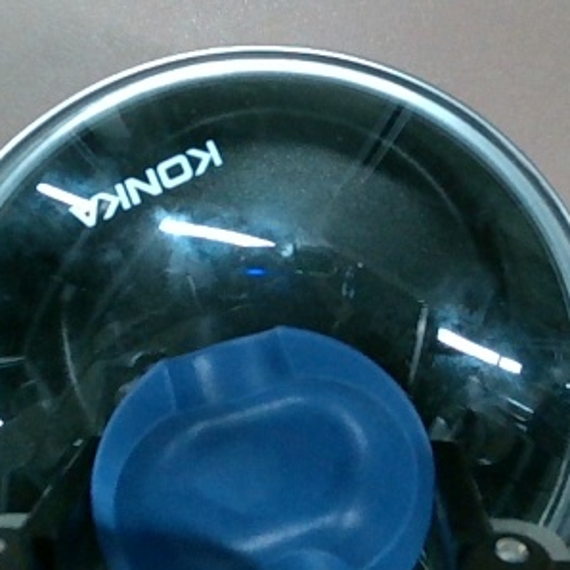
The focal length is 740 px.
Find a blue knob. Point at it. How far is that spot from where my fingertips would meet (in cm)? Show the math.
Where the fingertips would meet: pixel (269, 472), depth: about 16.4 cm
Blue knob: pixel (264, 477), depth: about 12.5 cm
Forward = object depth - fingertip depth = 12.5 - 16.4 = -3.9 cm
Right of the fingertips: about 0.2 cm
Down from the fingertips: about -1.4 cm
Distance = sqrt(forward^2 + right^2 + down^2) = sqrt((-3.9)^2 + 0.2^2 + (-1.4)^2) = 4.1 cm
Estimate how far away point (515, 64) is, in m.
0.264
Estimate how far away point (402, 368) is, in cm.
17.1
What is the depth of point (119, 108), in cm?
16.5
